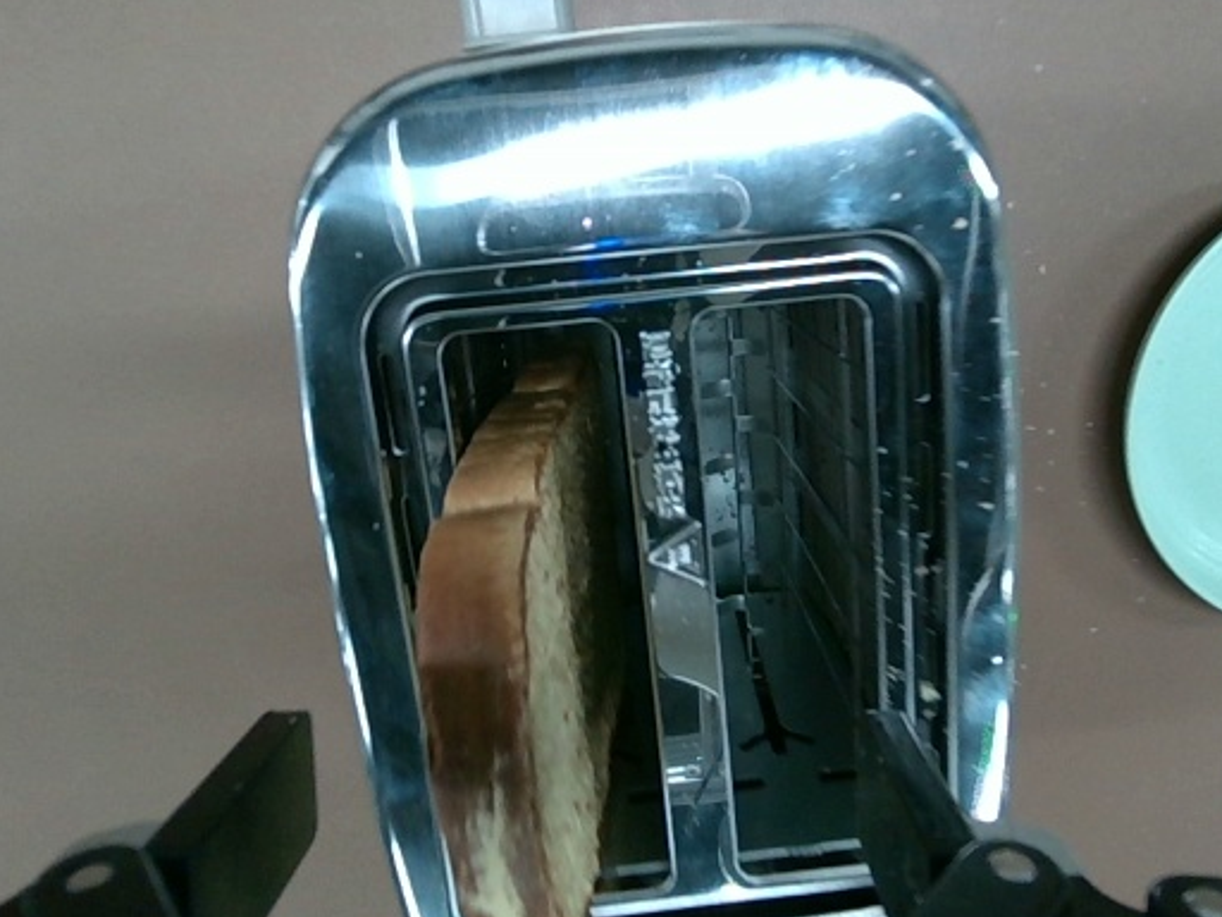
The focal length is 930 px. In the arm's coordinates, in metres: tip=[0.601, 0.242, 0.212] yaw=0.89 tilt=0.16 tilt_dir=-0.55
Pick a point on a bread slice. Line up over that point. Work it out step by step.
Bread slice: at (521, 662)
Spot straight below the gripper: (598, 588)
Gap right in the image ≈ -0.010 m
Gap up in the image ≈ 0.016 m (as if seen from straight overhead; perspective puts the point's pixel below the landing spot)
Image right, in the arm's axes = (cos(yaw), sin(yaw)) = (cos(0.89), sin(0.89)) = (0.629, 0.777)
Image up, in the arm's axes = (-sin(yaw), cos(yaw)) = (-0.777, 0.629)
Move = gap right * image right + gap up * image up = -0.010 * (0.629, 0.777) + 0.016 * (-0.777, 0.629) = (-0.019, 0.002) m
Goal = tip + move = (0.601, 0.242) + (-0.019, 0.002) = (0.582, 0.244) m
Length of the move = sqrt((-0.019)^2 + 0.002^2) = 0.019 m
Lined up before moving (within 0.02 m)? 0.019 < 0.02, so yes
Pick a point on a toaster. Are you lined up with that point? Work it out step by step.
Toaster: at (748, 213)
Spot straight below the gripper: (598, 588)
Gap right in the image ≈ 0.033 m
Gap up in the image ≈ 0.088 m
Image right, in the arm's axes = (cos(yaw), sin(yaw)) = (cos(0.89), sin(0.89)) = (0.629, 0.777)
Image up, in the arm's axes = (-sin(yaw), cos(yaw)) = (-0.777, 0.629)
Move = gap right * image right + gap up * image up = 0.033 * (0.629, 0.777) + 0.088 * (-0.777, 0.629) = (-0.048, 0.081) m
Goal = tip + move = (0.601, 0.242) + (-0.048, 0.081) = (0.553, 0.323) m
Length of the move = sqrt((-0.048)^2 + 0.081^2) = 0.094 m
Lined up (within 0.02 m)? 0.094 >= 0.02, so no
